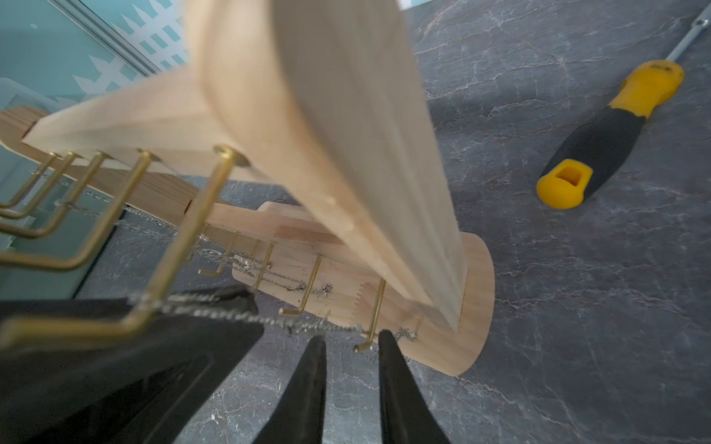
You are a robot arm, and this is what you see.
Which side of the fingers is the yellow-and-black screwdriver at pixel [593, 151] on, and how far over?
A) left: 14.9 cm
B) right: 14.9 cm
B)
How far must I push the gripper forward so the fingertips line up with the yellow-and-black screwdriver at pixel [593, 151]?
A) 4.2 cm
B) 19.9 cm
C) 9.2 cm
C)
